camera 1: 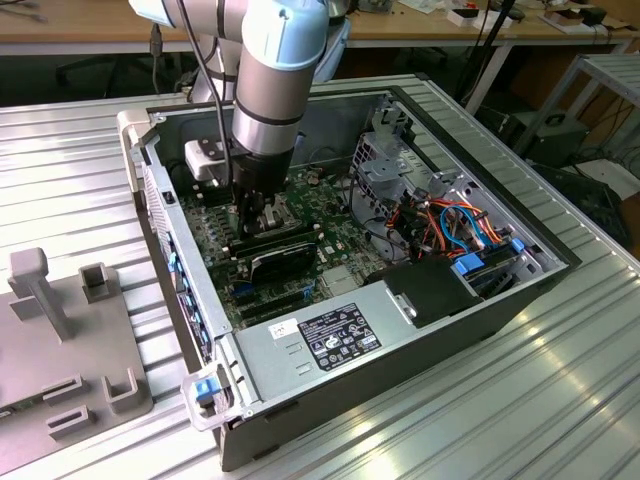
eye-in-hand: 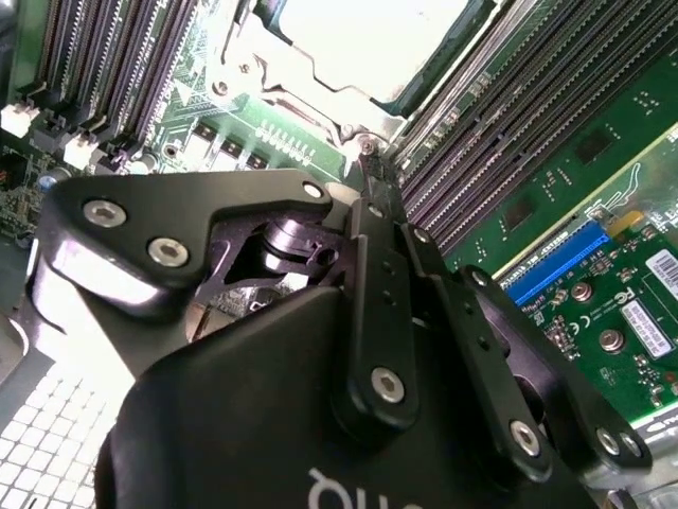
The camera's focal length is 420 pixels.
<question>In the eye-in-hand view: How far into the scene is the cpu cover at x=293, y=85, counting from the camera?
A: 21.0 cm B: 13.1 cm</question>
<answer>B</answer>
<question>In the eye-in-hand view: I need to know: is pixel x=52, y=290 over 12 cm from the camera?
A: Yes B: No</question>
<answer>B</answer>
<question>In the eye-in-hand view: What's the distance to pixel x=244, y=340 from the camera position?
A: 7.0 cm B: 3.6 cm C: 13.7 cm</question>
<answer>A</answer>
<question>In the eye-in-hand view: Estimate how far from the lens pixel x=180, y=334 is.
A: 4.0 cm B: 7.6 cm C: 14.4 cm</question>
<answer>B</answer>
